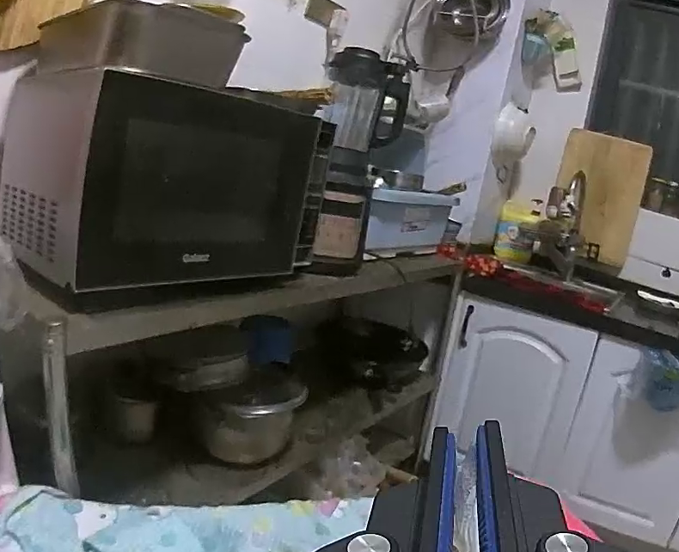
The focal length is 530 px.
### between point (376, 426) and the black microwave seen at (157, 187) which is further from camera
Point (376, 426).

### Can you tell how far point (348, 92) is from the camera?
Approximately 100 cm.

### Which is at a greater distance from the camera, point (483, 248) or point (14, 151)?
Point (483, 248).

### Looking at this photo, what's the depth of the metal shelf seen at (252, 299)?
Approximately 80 cm.

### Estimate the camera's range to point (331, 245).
Approximately 101 cm.

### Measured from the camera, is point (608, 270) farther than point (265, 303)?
Yes.

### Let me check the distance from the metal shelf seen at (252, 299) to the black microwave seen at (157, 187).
Approximately 24 cm.

